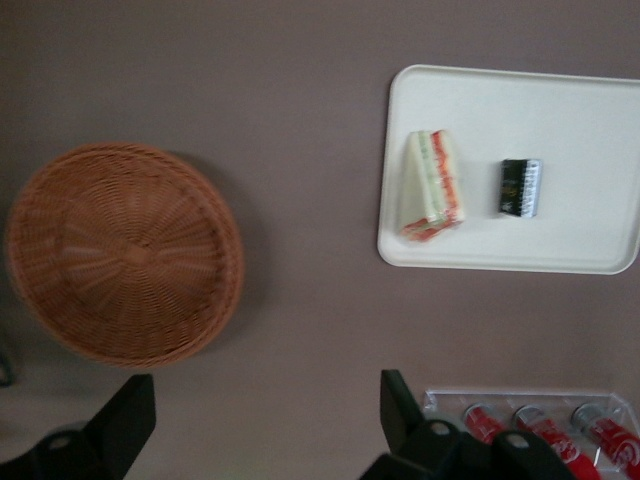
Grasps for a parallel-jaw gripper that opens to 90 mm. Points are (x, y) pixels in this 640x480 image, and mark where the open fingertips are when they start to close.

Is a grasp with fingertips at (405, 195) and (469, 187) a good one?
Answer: Yes

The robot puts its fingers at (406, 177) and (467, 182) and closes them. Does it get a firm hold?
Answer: Yes

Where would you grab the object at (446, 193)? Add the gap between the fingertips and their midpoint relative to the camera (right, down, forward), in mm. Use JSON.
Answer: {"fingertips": [[406, 191], [469, 192]], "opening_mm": 80, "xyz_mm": [145, -66, 485]}

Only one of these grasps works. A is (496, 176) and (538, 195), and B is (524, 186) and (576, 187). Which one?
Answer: A

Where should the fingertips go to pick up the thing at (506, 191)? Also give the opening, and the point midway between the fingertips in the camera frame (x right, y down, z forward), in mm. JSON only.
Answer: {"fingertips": [[513, 220], [520, 153]], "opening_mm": 89, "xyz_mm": [258, -76, 513]}

